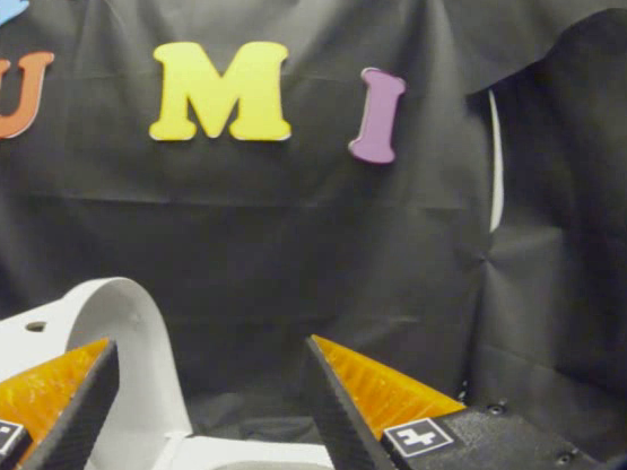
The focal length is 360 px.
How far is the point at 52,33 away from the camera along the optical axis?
766mm

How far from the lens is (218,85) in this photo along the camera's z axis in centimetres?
93.0

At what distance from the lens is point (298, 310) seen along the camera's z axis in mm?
1131

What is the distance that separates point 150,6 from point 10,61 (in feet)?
1.75

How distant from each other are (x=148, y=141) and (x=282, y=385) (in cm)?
102.7

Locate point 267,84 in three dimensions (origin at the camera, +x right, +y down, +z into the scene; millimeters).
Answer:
(-115, -493, 955)

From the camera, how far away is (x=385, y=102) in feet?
3.37

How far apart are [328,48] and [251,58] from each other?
243 millimetres

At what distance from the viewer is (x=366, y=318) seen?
1.16 meters

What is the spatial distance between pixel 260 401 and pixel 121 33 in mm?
1504

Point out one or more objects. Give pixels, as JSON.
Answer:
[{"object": "raised toilet lid", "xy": [131, 355]}]

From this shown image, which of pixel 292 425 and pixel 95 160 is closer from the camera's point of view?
pixel 95 160

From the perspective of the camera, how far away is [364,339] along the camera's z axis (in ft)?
3.81

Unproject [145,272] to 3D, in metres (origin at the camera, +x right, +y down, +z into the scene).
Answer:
(-0.498, 0.140, 1.009)

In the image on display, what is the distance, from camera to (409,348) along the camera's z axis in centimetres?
114.2

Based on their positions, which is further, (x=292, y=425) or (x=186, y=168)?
(x=292, y=425)

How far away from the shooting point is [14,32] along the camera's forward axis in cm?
72.2
